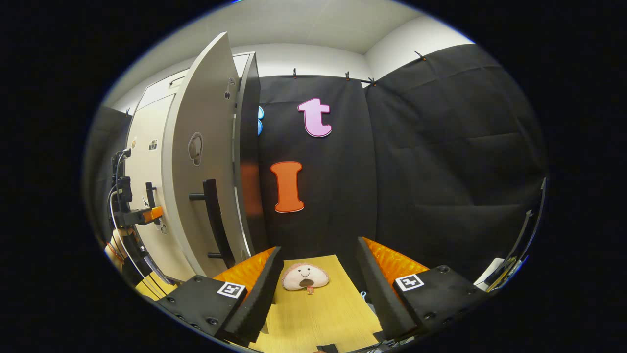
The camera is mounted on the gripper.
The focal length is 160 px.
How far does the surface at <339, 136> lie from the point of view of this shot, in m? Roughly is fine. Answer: 0.90m
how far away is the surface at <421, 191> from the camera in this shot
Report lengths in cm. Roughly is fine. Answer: 74cm
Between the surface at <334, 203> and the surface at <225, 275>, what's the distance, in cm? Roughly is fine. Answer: 86cm
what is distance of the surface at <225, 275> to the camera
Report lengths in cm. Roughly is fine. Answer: 8cm
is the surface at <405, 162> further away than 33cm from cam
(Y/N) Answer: Y
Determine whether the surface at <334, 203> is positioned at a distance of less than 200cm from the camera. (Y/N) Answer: Y
